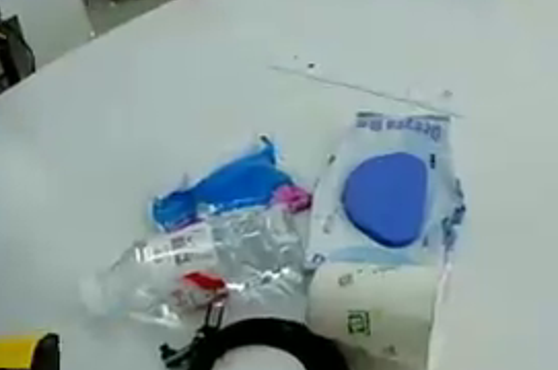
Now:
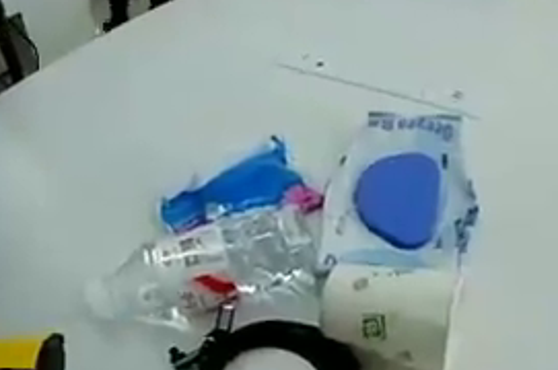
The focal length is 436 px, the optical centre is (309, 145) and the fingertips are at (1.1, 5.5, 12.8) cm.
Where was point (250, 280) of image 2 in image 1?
[239, 278]
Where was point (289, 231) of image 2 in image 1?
[276, 230]
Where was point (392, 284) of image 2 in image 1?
[376, 281]
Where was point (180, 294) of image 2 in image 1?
[170, 292]
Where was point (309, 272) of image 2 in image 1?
[297, 270]
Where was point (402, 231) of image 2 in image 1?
[389, 229]
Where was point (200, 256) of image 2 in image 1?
[190, 254]
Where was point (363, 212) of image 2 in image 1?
[350, 211]
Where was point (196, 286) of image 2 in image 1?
[186, 284]
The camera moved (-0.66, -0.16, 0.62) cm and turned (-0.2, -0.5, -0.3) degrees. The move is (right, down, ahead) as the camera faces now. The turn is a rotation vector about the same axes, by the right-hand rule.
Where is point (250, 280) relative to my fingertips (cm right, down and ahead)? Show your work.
Same point in image 1: (239, 278)
Lens distortion: small
Without the rotation = (239, 278) rotated by (0.2, 0.5, 0.3) degrees = (242, 276)
Parallax in x = 242 - 250 = -8 px, too small to triangulate
Depth: about 30.5 cm
Right of the camera: about -4.4 cm
Down from the camera: about 9.9 cm
From the fingertips = (right, down, depth) - fingertips = (-4.4, 9.9, 30.5) - (1.1, 5.5, 12.8) = (-5.5, 4.4, 17.7) cm
If I closed now, would that point be between the fingertips? no
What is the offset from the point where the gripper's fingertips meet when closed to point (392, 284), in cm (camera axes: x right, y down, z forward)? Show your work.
Same point in image 1: (376, 281)
Lens distortion: too large to triangulate
Depth: about 25.1 cm
Right of the camera: about 5.0 cm
Down from the camera: about 8.4 cm
From the fingertips = (right, down, depth) - fingertips = (5.0, 8.4, 25.1) - (1.1, 5.5, 12.8) = (3.9, 2.9, 12.3) cm
If I closed now, would that point be between the fingertips? no
